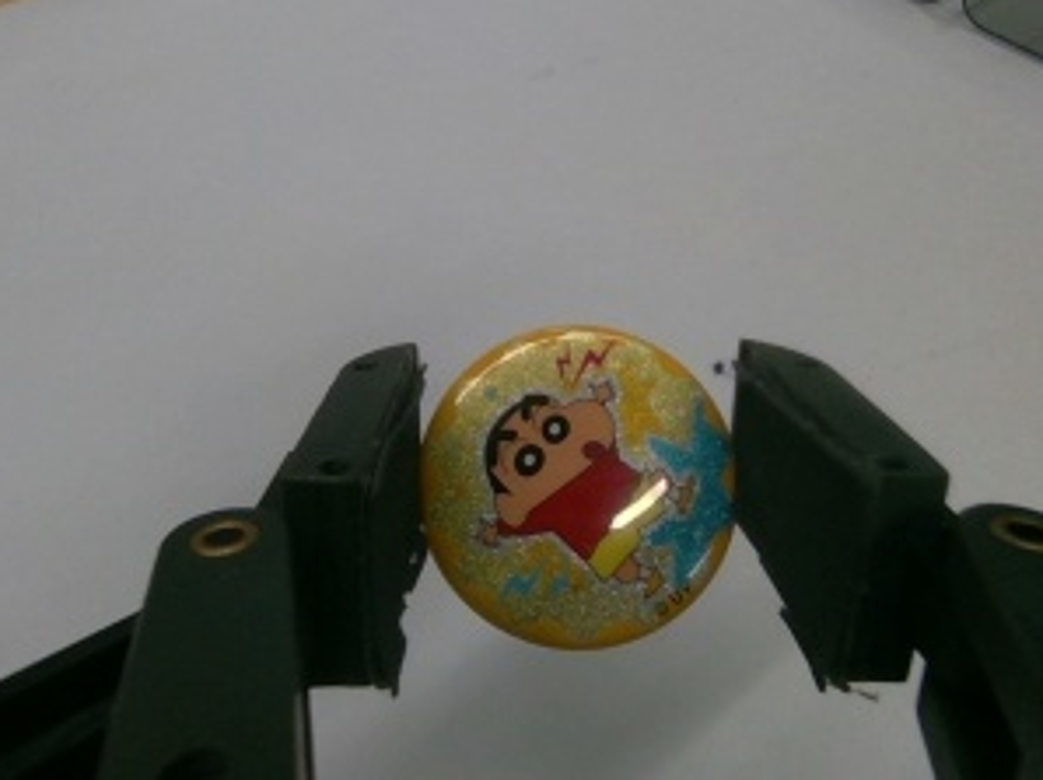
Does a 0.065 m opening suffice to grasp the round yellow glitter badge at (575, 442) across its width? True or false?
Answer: True
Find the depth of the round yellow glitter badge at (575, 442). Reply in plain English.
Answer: The round yellow glitter badge at (575, 442) is at a depth of 9 cm.
